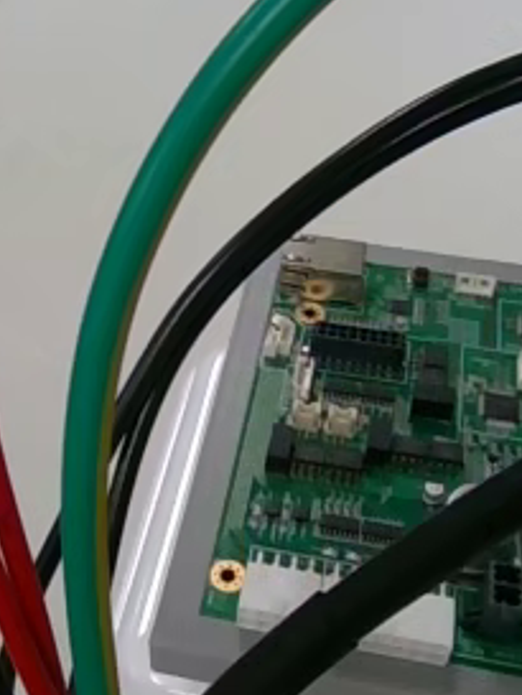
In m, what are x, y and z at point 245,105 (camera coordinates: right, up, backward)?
(-0.011, 0.158, -0.670)

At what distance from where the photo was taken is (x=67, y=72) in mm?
694

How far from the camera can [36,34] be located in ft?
2.404

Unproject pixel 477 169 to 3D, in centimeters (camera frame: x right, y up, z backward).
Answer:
(13.1, 10.8, -63.1)

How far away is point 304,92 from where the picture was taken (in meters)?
0.685

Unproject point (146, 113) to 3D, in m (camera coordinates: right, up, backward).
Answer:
(-0.075, 0.152, -0.661)

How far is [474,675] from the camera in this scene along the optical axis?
0.760 feet

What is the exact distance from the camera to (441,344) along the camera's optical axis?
30.6cm

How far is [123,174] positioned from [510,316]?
350 millimetres

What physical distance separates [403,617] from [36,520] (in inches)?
9.38

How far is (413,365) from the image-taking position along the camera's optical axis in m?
0.301

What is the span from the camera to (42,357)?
500 millimetres

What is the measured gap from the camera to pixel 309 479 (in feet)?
0.885

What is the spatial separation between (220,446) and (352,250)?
0.086m

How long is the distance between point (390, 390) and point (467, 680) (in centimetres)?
8.9

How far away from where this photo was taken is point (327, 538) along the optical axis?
256 millimetres

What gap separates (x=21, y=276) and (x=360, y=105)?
265 mm
